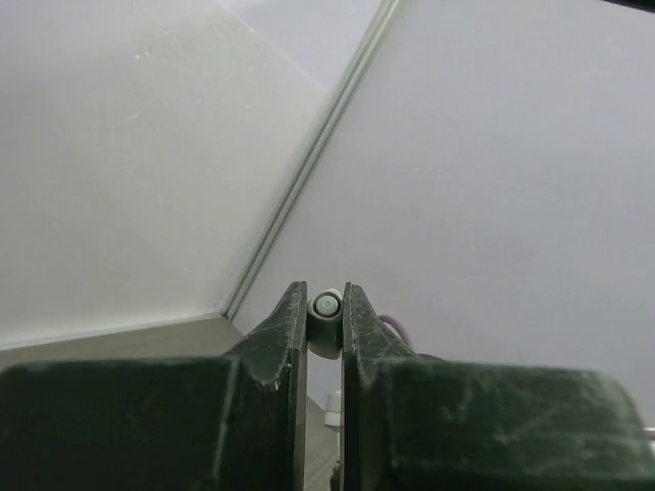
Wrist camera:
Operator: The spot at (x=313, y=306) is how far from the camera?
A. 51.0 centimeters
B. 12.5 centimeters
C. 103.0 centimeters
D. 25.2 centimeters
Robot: B
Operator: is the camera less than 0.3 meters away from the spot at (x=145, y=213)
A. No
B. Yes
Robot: A
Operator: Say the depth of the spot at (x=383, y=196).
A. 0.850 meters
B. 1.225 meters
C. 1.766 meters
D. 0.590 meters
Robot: A
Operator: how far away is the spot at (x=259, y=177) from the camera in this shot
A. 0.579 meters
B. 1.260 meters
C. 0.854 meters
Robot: C
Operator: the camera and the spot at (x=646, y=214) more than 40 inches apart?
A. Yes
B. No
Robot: B
